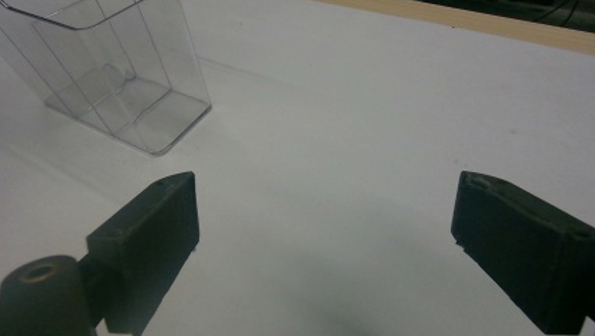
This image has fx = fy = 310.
Q: nearer the camera? the container at (109, 76) or pixel (17, 64)
Format: JSON
A: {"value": "container at (109, 76)"}
